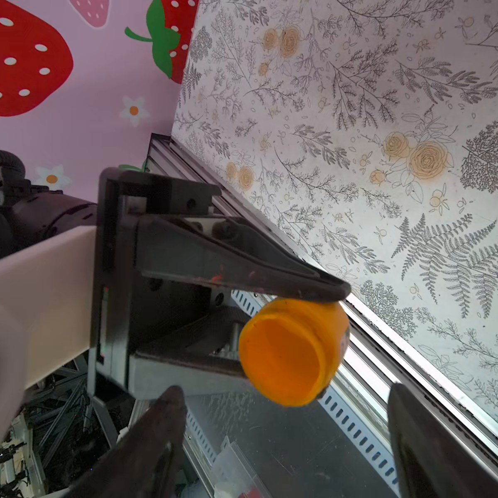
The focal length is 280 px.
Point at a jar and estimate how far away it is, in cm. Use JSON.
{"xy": [291, 351], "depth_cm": 9.1}
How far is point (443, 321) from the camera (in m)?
0.32
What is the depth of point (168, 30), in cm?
56.7
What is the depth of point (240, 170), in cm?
49.8
